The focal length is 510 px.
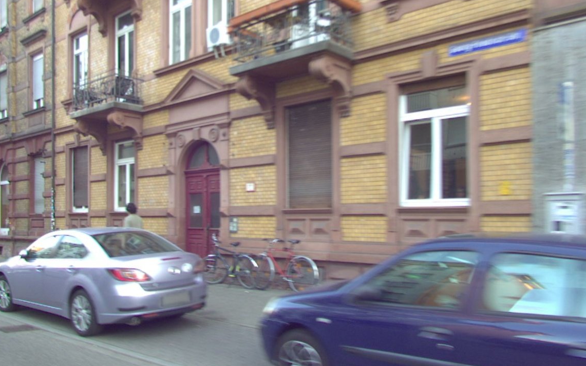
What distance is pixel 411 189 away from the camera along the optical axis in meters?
9.27

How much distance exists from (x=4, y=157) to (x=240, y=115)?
12.6m

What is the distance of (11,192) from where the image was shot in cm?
1856

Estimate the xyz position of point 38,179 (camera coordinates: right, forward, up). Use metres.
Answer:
(-9.44, 17.98, 0.15)

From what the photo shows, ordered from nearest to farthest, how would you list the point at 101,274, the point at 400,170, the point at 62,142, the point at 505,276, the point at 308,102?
the point at 505,276
the point at 101,274
the point at 400,170
the point at 308,102
the point at 62,142

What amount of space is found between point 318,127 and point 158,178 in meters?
4.94

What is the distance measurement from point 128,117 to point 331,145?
238 inches

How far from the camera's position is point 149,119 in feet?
44.5

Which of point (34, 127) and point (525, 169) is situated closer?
point (525, 169)

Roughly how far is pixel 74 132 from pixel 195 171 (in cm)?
528

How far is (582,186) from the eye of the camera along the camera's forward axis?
7.55 metres

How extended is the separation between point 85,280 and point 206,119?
630 cm

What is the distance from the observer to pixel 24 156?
18.2 m

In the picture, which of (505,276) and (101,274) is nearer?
(505,276)

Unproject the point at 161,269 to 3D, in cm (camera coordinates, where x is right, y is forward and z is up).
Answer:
(-174, 656, -111)

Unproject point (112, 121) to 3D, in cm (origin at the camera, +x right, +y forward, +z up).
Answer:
(-472, 1300, 158)

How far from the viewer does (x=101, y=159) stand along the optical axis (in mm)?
14908

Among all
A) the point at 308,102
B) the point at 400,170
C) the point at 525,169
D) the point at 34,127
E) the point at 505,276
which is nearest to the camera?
the point at 505,276

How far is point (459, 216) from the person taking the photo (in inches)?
338

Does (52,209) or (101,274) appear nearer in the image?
(101,274)

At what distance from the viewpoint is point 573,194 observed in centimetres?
762

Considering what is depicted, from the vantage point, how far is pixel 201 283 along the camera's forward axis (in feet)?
23.5

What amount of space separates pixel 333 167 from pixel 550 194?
3.65 m
